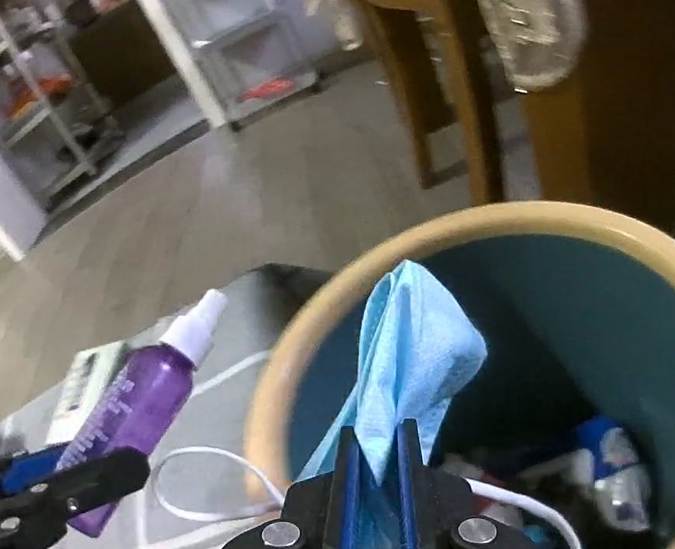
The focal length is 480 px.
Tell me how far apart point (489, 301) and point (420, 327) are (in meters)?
0.219

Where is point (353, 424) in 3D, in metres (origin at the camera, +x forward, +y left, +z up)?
(0.117, -0.004, -0.038)

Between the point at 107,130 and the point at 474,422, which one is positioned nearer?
the point at 474,422

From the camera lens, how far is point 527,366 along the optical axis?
1.169ft

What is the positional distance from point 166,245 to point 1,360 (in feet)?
2.303

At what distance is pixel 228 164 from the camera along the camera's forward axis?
1361 millimetres

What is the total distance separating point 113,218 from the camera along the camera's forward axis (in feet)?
5.006

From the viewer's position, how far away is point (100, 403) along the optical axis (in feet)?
0.602

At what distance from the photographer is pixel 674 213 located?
33.3cm

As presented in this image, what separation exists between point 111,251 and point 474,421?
1.224 meters

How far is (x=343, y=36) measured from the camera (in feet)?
3.078

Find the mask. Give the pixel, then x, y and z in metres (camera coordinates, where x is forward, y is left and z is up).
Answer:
(411, 368), at (0.125, -0.020, -0.025)

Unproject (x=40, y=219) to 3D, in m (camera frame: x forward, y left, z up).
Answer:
(2.084, 1.495, 0.310)

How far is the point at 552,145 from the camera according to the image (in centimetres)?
34.2

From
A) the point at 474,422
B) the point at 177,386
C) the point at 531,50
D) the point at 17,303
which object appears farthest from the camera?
the point at 17,303

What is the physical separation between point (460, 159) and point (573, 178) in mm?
565

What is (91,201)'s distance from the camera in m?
1.871

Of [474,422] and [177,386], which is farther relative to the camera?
[474,422]
